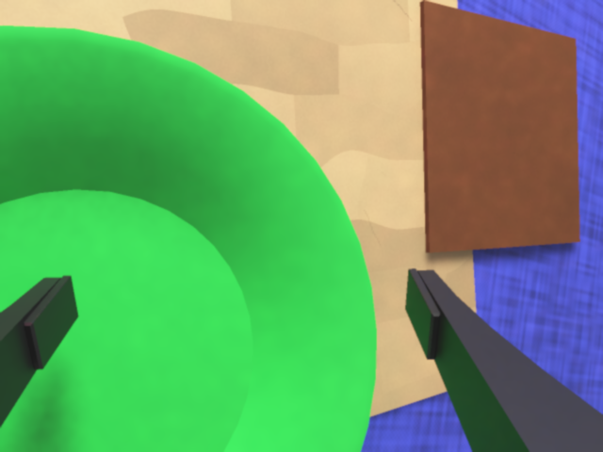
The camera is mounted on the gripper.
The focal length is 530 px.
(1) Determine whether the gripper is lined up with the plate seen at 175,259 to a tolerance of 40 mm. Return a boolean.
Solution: True
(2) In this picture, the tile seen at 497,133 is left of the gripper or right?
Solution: Right
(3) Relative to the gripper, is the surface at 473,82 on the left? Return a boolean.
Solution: False
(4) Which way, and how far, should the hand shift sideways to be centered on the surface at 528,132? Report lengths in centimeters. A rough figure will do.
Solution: 12 cm right
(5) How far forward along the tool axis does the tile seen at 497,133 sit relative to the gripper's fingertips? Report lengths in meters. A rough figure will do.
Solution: Approx. 0.10 m
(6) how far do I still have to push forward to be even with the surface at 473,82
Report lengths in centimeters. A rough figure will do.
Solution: Approx. 11 cm
